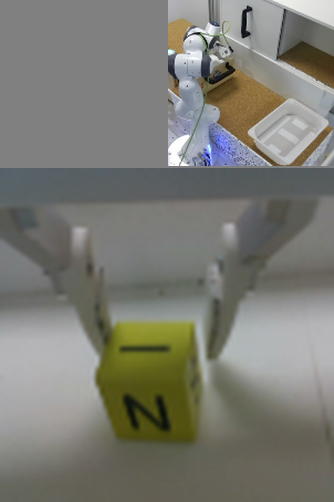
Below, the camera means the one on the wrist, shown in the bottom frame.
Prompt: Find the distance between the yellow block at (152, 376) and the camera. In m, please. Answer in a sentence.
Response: The yellow block at (152, 376) appears at a camera distance of 0.145 meters.

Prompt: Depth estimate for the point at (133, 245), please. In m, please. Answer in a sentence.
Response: The distance between the lens and the point at (133, 245) is 0.235 meters.

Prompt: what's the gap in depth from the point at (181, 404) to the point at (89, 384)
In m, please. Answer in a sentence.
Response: Seen from the camera, the point at (89, 384) lies further off than the point at (181, 404) by about 0.045 meters.

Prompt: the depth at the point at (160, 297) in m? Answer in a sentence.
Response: The distance between the lens and the point at (160, 297) is 0.240 meters.

